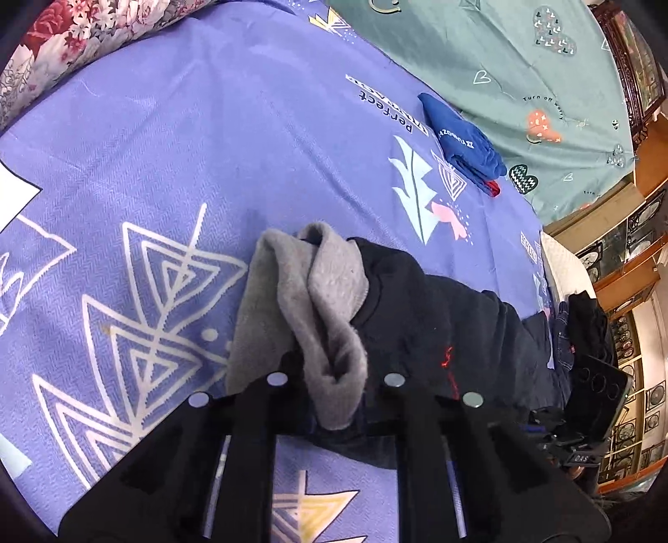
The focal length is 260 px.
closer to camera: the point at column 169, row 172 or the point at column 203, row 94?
the point at column 169, row 172
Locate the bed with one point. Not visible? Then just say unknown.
column 167, row 137
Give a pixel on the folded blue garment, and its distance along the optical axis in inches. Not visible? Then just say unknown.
column 459, row 137, 16.5 inches
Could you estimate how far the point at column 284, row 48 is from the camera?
approx. 10.2 inches
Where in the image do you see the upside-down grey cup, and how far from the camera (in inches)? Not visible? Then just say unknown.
unknown
